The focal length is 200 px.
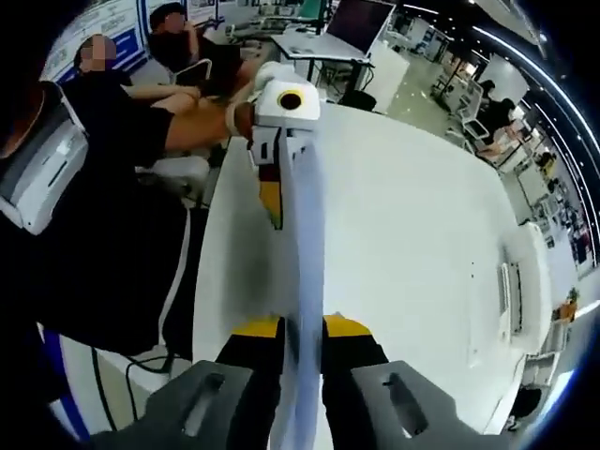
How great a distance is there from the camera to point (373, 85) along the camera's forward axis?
154.3 cm

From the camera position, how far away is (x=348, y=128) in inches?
18.28

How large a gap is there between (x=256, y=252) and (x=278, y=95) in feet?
0.75

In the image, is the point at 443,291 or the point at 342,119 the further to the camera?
the point at 342,119

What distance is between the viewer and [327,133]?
443 millimetres

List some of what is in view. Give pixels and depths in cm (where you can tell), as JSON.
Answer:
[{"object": "counter", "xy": [412, 243], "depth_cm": 35.2}, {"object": "papers", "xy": [301, 280]}]

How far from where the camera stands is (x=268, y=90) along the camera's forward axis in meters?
0.18

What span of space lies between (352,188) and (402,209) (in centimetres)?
12.1

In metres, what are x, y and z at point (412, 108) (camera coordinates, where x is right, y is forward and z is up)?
(1.709, 2.267, 1.831)

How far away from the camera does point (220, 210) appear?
325mm

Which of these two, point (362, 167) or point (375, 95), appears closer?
point (362, 167)

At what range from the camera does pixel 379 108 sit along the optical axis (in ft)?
5.96

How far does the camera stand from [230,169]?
36.2cm

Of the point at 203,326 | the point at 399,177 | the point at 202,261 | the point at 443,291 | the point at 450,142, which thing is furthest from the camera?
the point at 450,142

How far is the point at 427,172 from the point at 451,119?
3.79 m

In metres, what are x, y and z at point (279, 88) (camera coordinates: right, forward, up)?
(-0.023, 0.177, 0.152)

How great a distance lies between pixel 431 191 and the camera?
16.65 inches

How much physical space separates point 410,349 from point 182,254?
0.49 m
